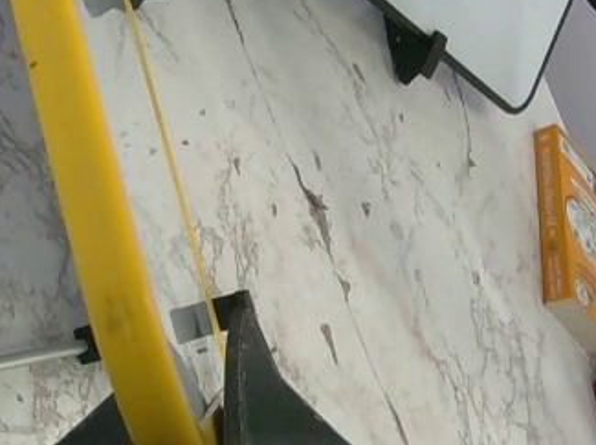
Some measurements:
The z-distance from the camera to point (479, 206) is 55.5 centimeters.
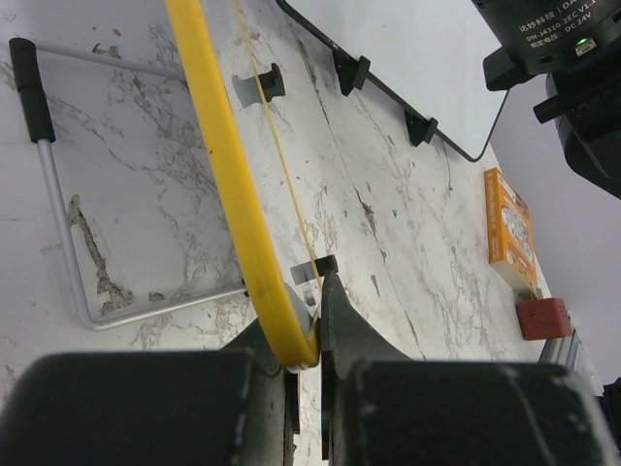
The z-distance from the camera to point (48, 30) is 20.9 centimeters.
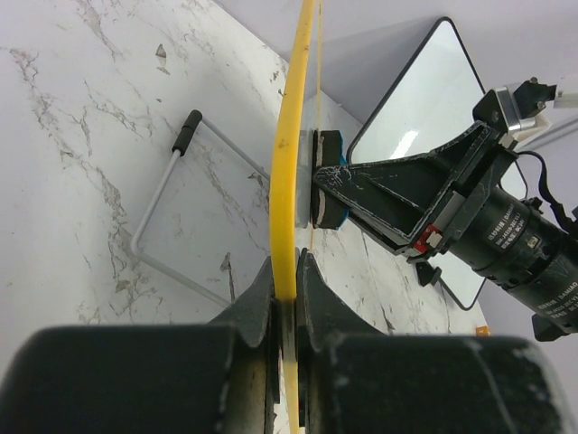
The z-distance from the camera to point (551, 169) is 82.7 centimeters.
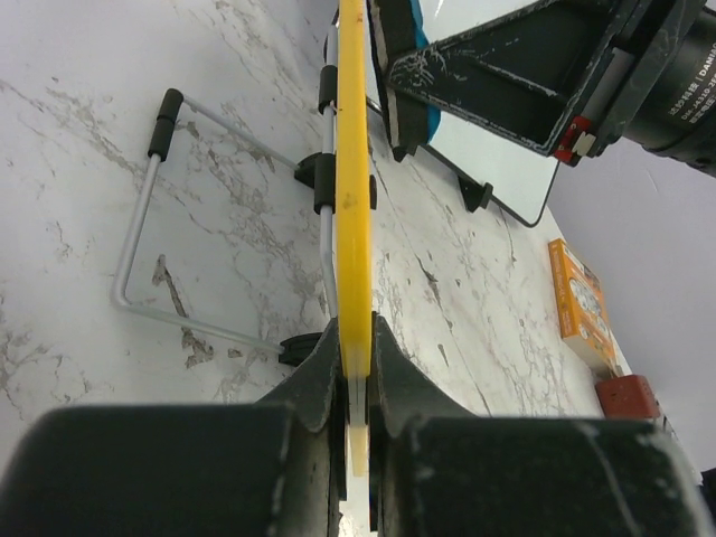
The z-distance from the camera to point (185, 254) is 24.7 centimeters.
